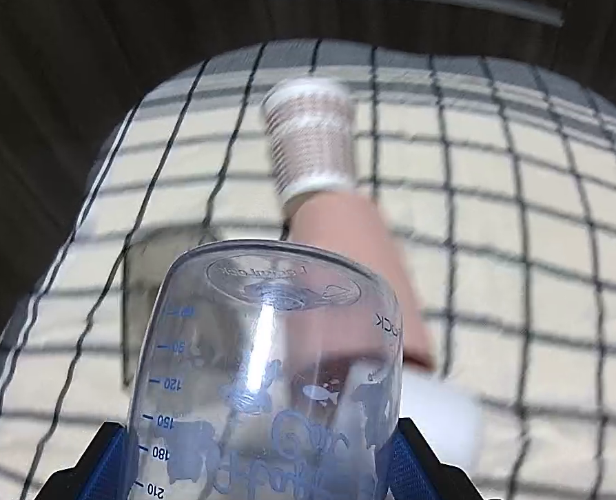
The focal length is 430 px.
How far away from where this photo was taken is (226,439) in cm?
8.4

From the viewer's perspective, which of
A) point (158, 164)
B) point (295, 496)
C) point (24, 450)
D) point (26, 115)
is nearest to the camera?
point (295, 496)

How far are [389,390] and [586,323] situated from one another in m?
0.219

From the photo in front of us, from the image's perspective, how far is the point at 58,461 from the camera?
0.213 m

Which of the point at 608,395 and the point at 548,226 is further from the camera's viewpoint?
the point at 548,226

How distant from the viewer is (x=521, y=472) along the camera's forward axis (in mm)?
194

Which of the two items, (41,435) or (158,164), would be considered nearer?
(41,435)

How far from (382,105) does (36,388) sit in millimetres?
373

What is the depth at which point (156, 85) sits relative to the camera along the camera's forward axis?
0.997 metres

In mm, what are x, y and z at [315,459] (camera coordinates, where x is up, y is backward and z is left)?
(-46, -86, -3)

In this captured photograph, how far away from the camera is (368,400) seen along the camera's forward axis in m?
0.097

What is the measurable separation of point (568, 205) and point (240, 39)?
2.603 feet

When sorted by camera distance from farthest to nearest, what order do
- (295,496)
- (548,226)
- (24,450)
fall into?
1. (548,226)
2. (24,450)
3. (295,496)

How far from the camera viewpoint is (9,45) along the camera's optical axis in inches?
22.58

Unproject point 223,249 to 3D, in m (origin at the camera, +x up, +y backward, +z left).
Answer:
(0.000, -0.108, 0.022)

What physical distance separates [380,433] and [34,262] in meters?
0.838

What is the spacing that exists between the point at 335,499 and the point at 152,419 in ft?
0.156

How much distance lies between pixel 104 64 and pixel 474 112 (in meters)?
0.854

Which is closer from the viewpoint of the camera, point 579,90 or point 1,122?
point 579,90

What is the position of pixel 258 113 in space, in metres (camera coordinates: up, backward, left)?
(0.130, -0.386, 0.043)

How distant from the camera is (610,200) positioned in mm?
298

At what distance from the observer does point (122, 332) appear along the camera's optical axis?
10.35 inches

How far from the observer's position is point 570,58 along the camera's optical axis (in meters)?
0.698
